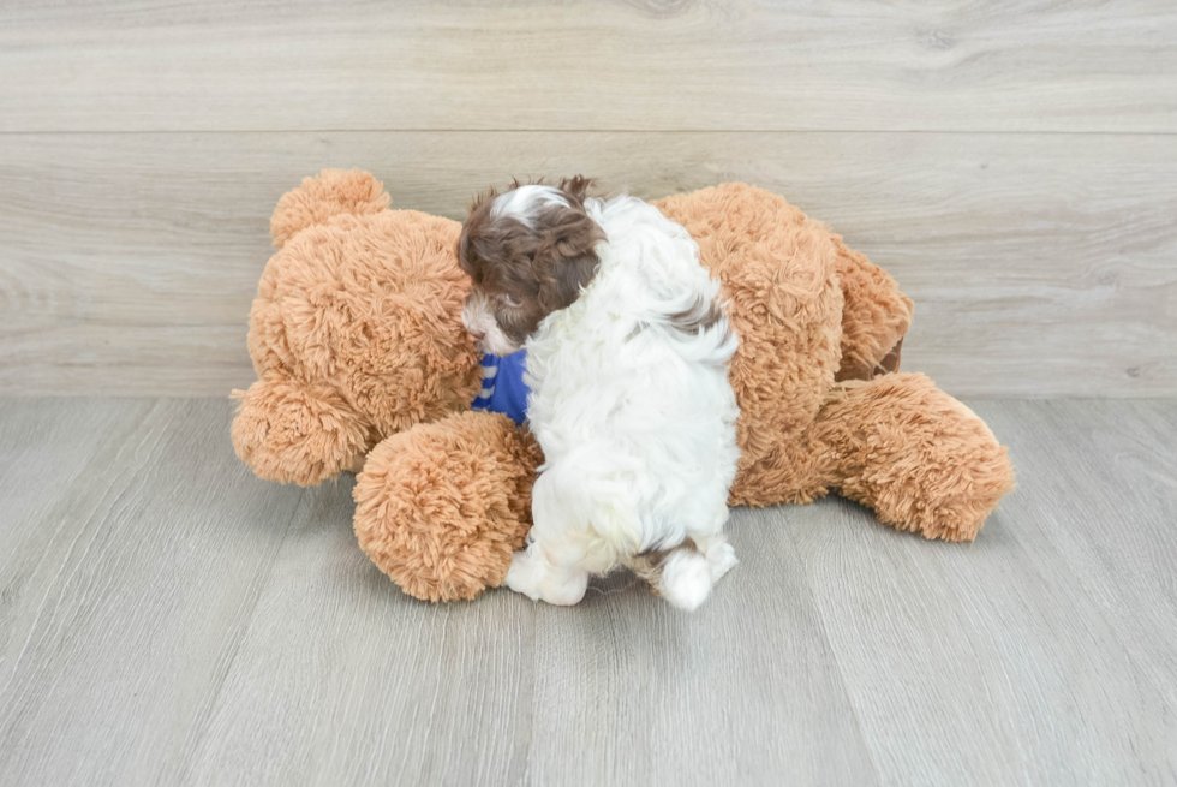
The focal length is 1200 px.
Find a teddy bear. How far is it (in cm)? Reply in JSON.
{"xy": [478, 470], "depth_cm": 73.6}
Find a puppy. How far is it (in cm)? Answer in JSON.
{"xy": [610, 386], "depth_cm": 67.0}
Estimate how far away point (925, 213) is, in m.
0.895
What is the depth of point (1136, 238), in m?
0.913
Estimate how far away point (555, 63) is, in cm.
84.1
